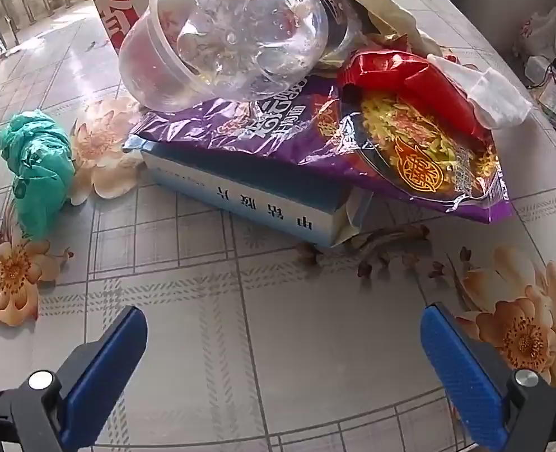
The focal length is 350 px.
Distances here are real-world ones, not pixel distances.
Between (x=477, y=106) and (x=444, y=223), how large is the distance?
7.7cm

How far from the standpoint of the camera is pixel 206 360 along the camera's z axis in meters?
0.166

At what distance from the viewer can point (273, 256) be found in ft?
0.645

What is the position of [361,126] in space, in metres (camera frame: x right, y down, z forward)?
(0.042, -0.050, 0.166)

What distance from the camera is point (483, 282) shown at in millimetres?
180

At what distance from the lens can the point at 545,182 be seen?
0.218 metres

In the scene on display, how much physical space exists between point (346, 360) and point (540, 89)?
140.8cm

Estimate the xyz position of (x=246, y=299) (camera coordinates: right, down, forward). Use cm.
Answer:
(-1.7, 4.0, 18.3)

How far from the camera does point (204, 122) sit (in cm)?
17.9

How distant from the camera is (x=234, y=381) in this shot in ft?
0.524

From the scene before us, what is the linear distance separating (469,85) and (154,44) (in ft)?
0.641

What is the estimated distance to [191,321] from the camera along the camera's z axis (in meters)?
0.177

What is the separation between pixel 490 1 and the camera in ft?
3.134

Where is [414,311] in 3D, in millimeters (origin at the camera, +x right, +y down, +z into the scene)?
(74, 47, 175)

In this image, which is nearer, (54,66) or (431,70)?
(431,70)

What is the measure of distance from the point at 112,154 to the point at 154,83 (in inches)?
3.81

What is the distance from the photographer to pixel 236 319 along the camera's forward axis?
17.8cm

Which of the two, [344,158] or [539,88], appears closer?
[344,158]

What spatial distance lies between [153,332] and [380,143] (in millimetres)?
154

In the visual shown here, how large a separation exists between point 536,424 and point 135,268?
20.3cm

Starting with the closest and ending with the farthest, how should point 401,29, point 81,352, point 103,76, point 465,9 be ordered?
point 81,352, point 401,29, point 103,76, point 465,9

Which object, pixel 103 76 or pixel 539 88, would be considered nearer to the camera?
pixel 103 76

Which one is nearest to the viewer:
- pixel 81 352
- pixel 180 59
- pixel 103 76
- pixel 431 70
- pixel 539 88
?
pixel 81 352
